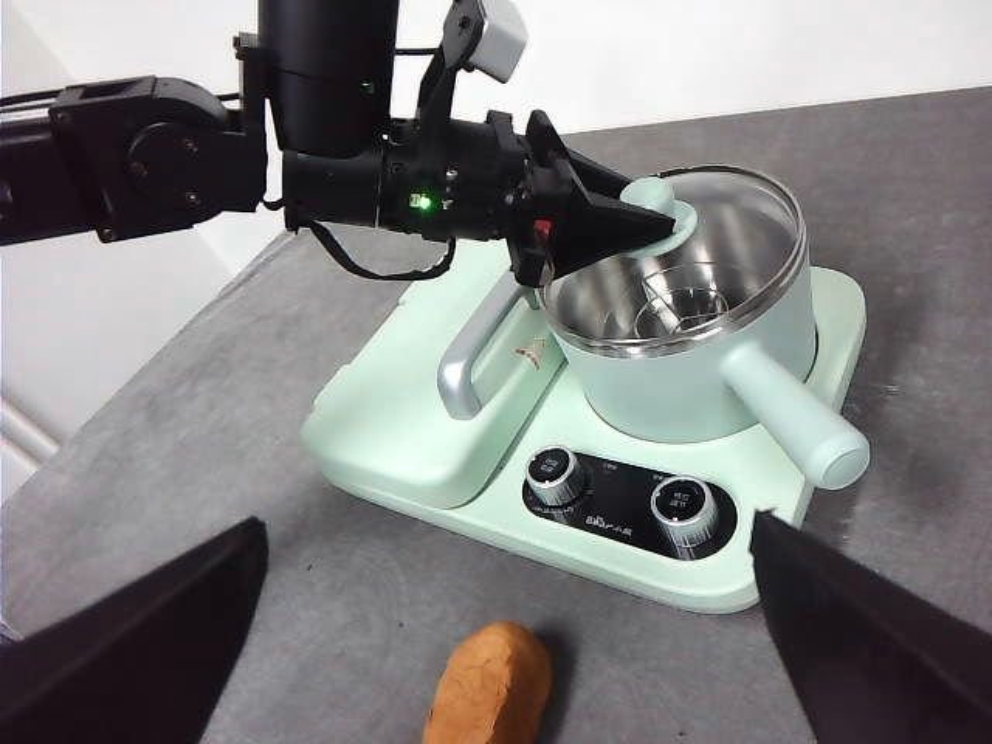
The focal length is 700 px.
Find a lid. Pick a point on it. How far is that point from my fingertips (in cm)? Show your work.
Where the fingertips would meet: at (513, 537), depth ≈ 12.3 cm
Lid: at (701, 285), depth ≈ 44.5 cm
Forward = object depth − fingertip depth = 44.5 − 12.3 = 32.2 cm
Right of the fingertips ≈ 12.2 cm
Down from the fingertips ≈ -8.3 cm
Straight-line distance = √(forward² + right² + down²) = √(32.2² + 12.2² + (-8.3)²) = 35.4 cm
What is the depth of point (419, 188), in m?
0.342
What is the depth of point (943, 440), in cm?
41.9
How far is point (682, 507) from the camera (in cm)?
37.5
